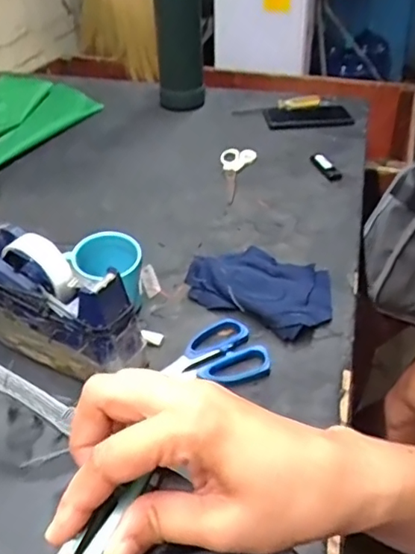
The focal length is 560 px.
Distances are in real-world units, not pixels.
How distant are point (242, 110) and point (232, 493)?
0.99 metres

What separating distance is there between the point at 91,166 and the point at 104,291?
41.6 centimetres

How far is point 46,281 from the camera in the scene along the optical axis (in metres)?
0.57

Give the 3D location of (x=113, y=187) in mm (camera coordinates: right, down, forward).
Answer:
(-146, -139, 872)

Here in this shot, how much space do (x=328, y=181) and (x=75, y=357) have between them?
521 millimetres

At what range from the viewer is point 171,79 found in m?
1.10

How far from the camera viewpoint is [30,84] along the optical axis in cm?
112.4

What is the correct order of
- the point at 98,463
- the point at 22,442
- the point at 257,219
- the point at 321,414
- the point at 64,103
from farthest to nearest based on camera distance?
the point at 64,103 > the point at 257,219 > the point at 321,414 > the point at 22,442 > the point at 98,463

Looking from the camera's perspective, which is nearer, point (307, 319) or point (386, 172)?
point (307, 319)

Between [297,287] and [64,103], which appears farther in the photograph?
[64,103]

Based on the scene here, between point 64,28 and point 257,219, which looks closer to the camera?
point 257,219

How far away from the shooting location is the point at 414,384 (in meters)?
0.88

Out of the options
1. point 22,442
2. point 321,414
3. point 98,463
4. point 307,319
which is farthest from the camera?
point 307,319

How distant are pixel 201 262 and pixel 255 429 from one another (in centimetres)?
47.6

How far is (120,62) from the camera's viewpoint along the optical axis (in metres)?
1.92

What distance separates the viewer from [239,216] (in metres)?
0.81

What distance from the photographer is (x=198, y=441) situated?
0.22m

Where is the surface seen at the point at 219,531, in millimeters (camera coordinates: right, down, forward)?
(5, 97, 219)

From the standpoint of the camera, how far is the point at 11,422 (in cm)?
29.1

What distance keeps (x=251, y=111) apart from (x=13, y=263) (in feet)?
2.19

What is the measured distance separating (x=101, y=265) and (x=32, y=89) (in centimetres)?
63.6

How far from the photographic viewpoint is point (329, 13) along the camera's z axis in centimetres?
254.1

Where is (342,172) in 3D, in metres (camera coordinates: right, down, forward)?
(0.220, -0.169, 0.905)
